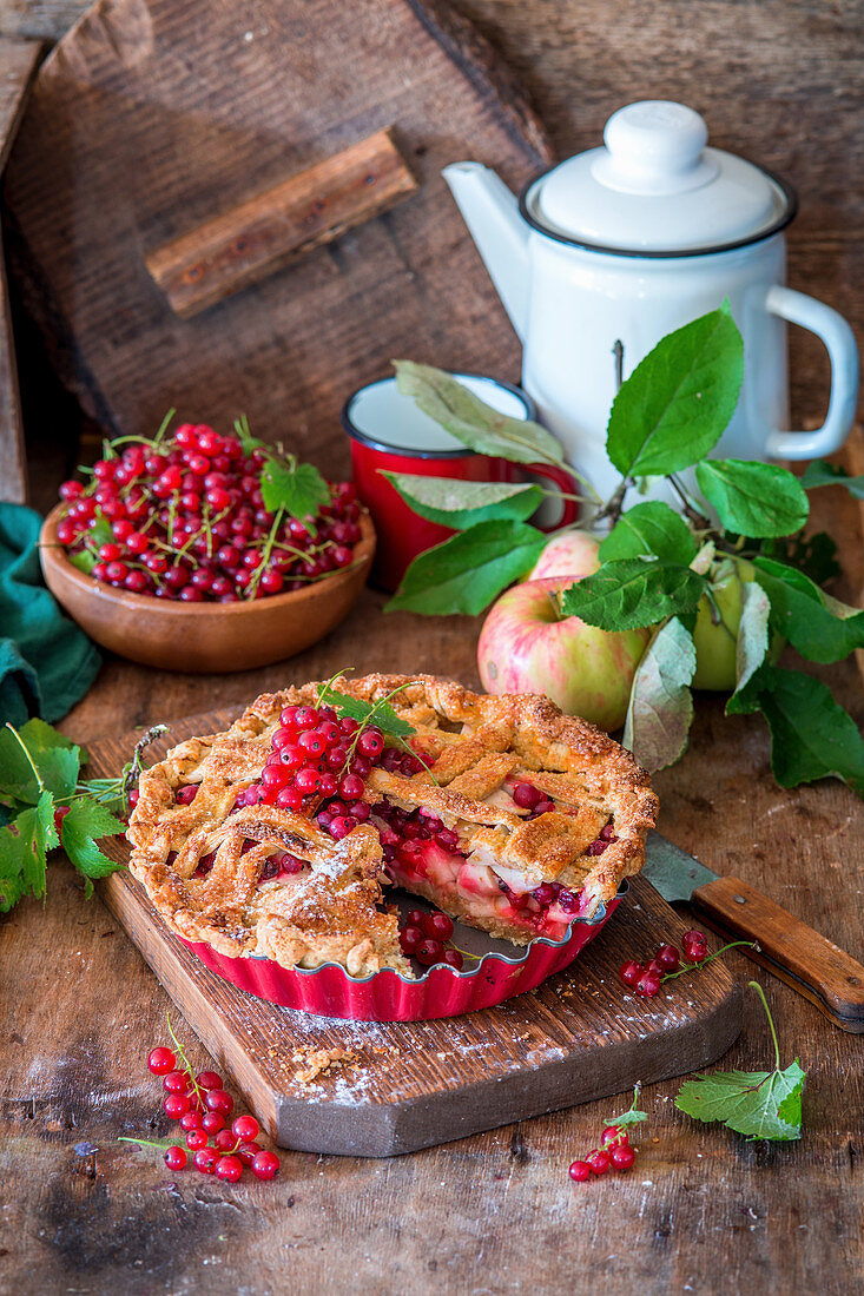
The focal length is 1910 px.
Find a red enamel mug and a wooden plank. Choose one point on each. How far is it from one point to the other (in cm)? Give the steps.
Red enamel mug: pixel (428, 456), depth: about 106.6 cm
Wooden plank: pixel (281, 225), depth: about 115.0 cm
Offset in the image plane: about 17.2 cm
Depth offset = 115.0 - 106.6 = 8.4 cm
Total distance = sqrt(offset in the image plane^2 + depth offset^2) = sqrt(17.2^2 + 8.4^2) = 19.1 cm
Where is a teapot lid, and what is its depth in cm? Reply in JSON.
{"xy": [658, 191], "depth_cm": 102.3}
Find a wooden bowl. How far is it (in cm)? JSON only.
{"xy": [203, 621], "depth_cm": 100.9}
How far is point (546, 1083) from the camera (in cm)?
81.2
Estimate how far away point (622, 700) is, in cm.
98.0
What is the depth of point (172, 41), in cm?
112.0
